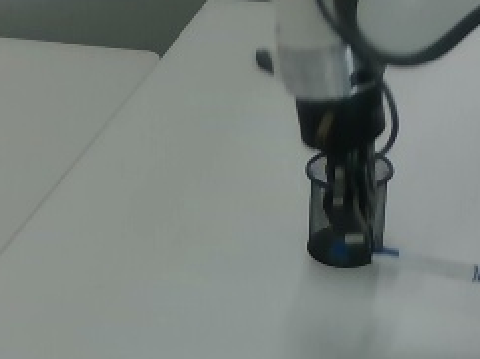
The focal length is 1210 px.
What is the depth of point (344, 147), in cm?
104.5
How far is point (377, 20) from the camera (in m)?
0.870
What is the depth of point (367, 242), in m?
1.121
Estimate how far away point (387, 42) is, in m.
0.880
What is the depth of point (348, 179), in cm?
105.7
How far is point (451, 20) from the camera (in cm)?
86.2
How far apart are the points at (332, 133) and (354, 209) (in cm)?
6.8
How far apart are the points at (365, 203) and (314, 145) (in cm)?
7.6
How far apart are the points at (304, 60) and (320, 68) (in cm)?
1.5
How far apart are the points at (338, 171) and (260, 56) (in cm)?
12.6
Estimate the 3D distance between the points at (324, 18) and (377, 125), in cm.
11.7
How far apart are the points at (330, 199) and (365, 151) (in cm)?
7.2
